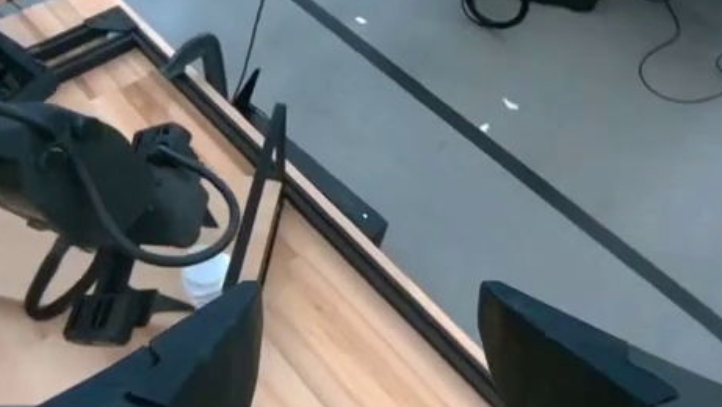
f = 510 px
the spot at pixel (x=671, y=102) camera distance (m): 2.13
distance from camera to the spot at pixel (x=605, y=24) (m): 2.36
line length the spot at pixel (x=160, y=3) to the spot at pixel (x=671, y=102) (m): 2.14
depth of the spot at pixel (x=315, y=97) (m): 1.92
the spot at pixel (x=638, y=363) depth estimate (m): 0.07
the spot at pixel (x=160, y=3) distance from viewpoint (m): 2.11
